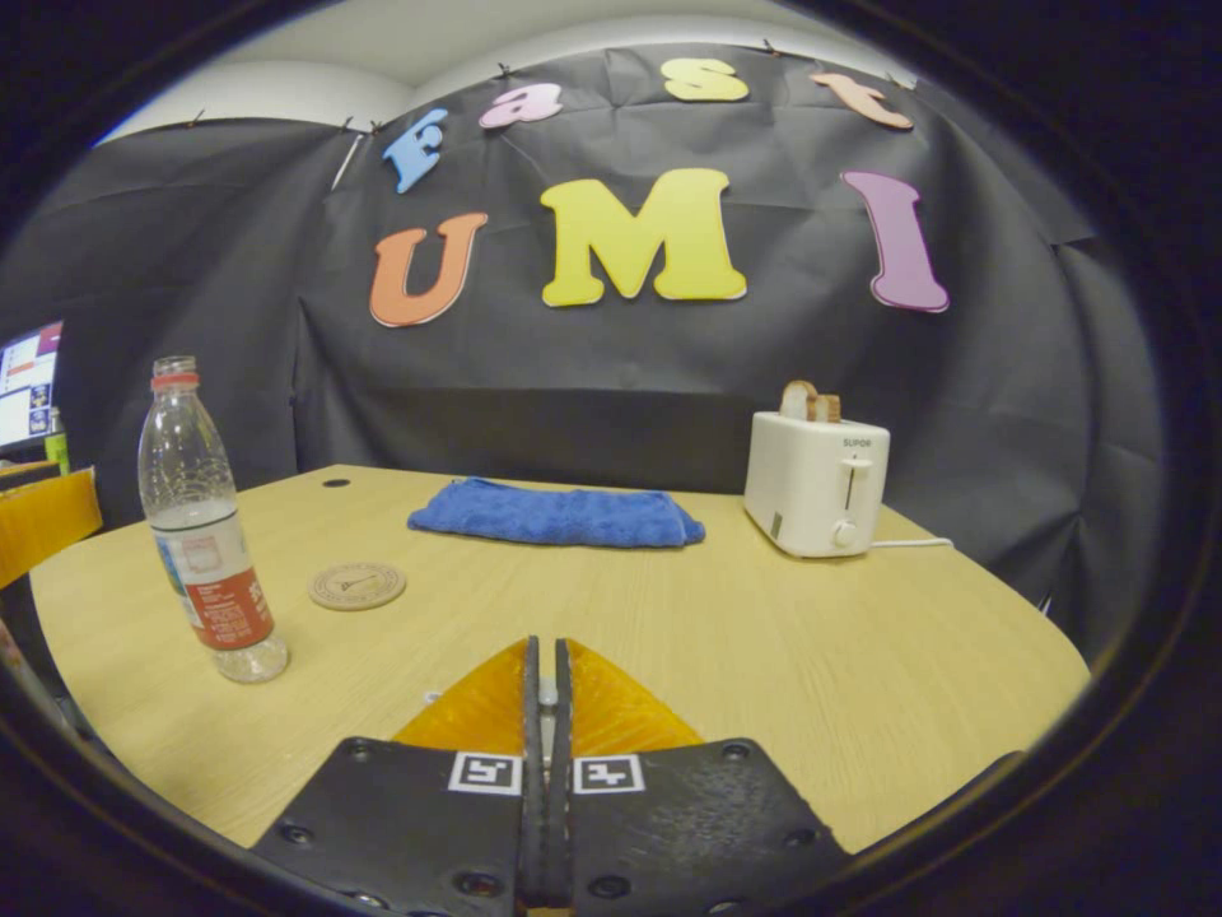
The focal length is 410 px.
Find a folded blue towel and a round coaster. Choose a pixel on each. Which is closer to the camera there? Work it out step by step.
Folded blue towel: pixel (556, 513), depth ≈ 50.0 cm
Round coaster: pixel (357, 586), depth ≈ 31.7 cm
Depths: 31.7 < 50.0
Closer to the camera: round coaster
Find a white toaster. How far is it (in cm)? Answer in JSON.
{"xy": [815, 484], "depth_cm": 35.4}
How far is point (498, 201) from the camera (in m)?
0.678
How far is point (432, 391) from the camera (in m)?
0.755
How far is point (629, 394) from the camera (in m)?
0.622
